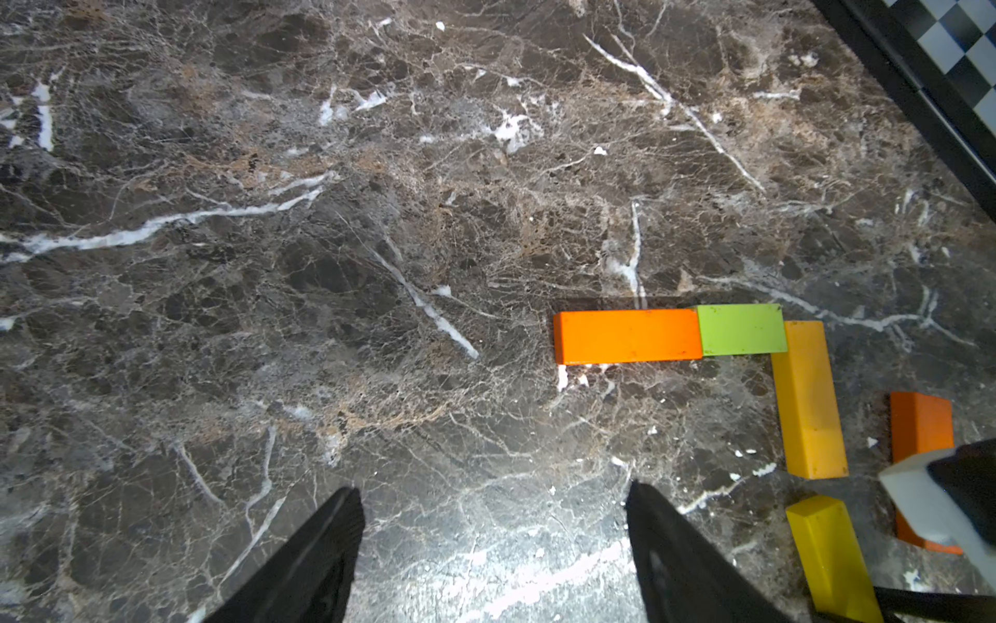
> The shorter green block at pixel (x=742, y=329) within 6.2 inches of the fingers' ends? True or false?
False
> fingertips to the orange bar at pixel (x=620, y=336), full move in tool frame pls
3.1 inches right; 0.9 inches down; 4.5 inches forward
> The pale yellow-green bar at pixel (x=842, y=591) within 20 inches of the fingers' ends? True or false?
True
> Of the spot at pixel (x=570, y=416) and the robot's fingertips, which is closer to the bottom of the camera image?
The robot's fingertips
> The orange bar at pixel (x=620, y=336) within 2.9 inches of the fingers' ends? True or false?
False
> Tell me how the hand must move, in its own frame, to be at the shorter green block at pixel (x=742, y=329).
6.2 inches right; 1.0 inches down; 4.9 inches forward
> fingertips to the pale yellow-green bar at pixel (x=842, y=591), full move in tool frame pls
8.0 inches right; 5.6 inches down; 1.8 inches forward
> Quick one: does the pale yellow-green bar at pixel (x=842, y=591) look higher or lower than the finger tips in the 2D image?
Lower
